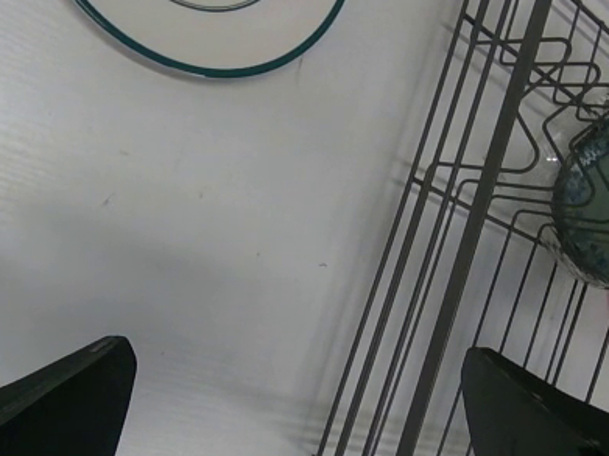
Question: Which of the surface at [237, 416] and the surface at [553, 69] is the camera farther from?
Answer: surface at [553, 69]

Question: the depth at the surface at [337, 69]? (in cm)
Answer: 37.3

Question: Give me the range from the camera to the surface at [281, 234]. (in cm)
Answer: 36.4

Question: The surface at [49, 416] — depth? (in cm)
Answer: 10.4

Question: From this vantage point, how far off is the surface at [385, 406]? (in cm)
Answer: 41.4

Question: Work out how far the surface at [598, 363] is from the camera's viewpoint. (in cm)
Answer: 53.8

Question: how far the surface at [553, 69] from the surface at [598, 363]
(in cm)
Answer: 26.5

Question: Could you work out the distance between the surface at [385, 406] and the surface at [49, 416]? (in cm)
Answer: 33.8

